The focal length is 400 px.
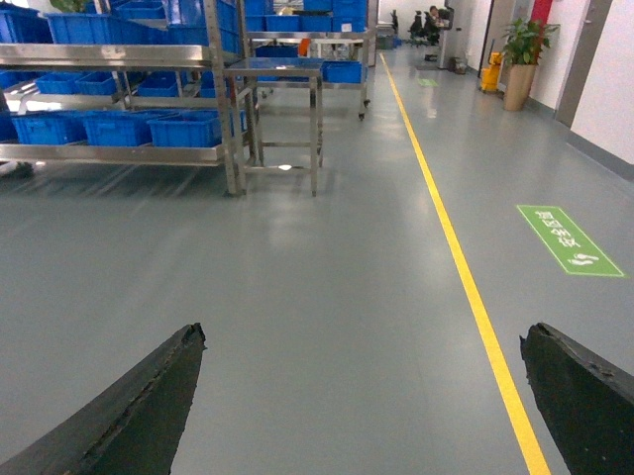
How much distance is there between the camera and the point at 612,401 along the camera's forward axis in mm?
73

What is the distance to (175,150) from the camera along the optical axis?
234.5 centimetres

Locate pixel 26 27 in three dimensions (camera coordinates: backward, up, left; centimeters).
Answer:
(-217.6, 120.2, 162.3)

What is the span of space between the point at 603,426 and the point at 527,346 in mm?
26

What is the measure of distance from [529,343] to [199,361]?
0.082 meters

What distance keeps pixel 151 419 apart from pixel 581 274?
7.206 feet

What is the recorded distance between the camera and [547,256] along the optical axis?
6.616 ft

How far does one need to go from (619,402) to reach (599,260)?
2.326 metres

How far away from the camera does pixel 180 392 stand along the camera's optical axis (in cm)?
8.7

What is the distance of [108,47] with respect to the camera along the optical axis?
81.80 inches

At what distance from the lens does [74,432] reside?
6.5 centimetres

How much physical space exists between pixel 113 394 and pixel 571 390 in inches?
3.60

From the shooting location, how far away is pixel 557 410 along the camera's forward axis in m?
0.087

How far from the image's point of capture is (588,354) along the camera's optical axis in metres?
0.088

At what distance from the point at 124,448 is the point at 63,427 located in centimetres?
1.0

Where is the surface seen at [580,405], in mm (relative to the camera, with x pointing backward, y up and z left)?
(-81, -33, -52)

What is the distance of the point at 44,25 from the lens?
2266 mm

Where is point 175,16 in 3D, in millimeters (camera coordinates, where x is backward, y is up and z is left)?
(-2452, 1431, 915)
